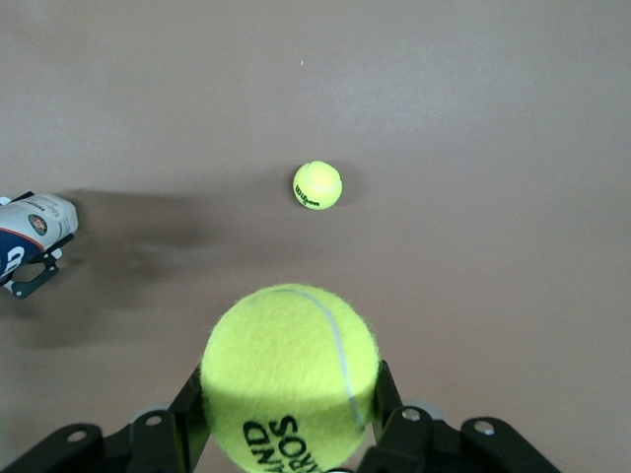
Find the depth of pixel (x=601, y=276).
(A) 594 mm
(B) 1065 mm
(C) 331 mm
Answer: A
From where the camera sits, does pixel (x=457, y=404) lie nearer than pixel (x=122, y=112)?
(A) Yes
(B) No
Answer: B
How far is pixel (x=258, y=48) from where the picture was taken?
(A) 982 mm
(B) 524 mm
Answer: B
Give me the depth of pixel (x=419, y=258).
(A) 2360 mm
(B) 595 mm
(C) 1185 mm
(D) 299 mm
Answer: B
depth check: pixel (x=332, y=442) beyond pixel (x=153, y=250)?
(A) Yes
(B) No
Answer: B
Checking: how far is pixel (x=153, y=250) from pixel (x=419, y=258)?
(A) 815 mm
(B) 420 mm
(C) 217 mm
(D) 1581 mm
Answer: B
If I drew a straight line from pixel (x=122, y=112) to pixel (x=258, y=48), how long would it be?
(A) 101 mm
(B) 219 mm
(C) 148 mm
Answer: B
